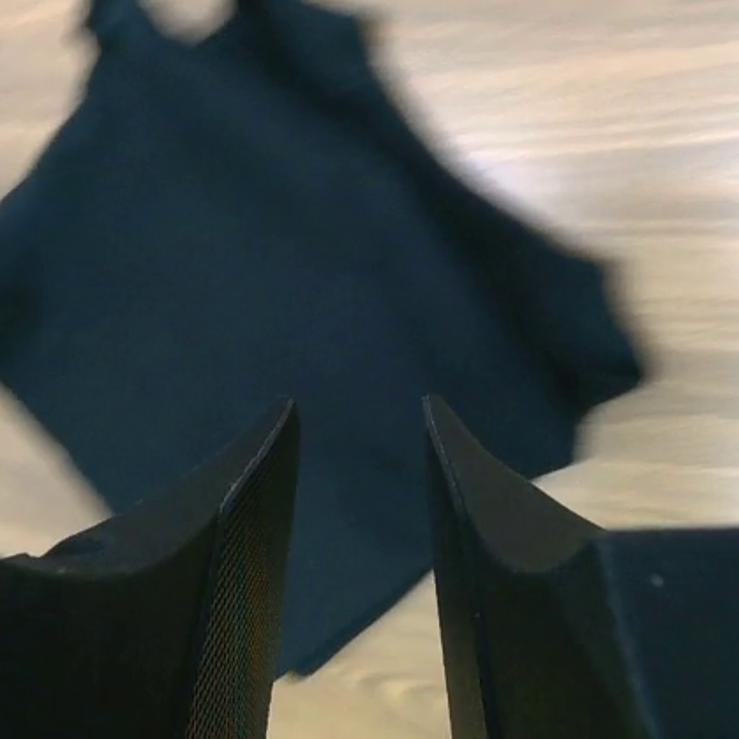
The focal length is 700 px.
the black cloth seen at column 235, row 235 distance (gripper tips) - 16 centimetres
